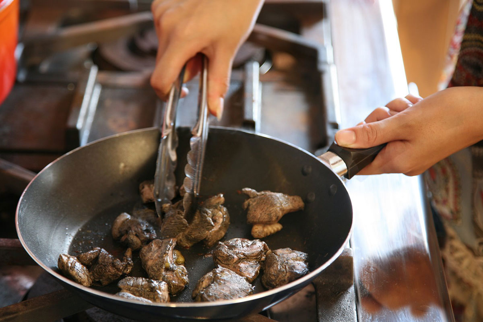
Query: The frying pan rim is how far from the camera?
Result: roughly 46.6 centimetres
Query: What is the distance between the frying pan rim at (x=186, y=304) and the metal tongs at (x=171, y=145), measured point to point?
Result: roughly 20.2 centimetres
Query: please estimate depth for the metal tongs at (x=171, y=145)
Result: roughly 62.9 centimetres
Query: how far away is the browned meat chunk at (x=199, y=224) from the camera in this shot
Result: roughly 60.0 centimetres
Query: What's the camera depth reading for point (x=396, y=187)?
Result: roughly 66.7 centimetres
Query: distance from camera to point (x=125, y=153)?
Result: roughly 67.5 centimetres
Query: Judging from the image, how far is the browned meat chunk at (x=199, y=224) from point (x=125, y=153)?
Result: roughly 12.7 centimetres
Query: How far away from the viewer does point (x=116, y=248) sit?
Result: roughly 60.4 centimetres
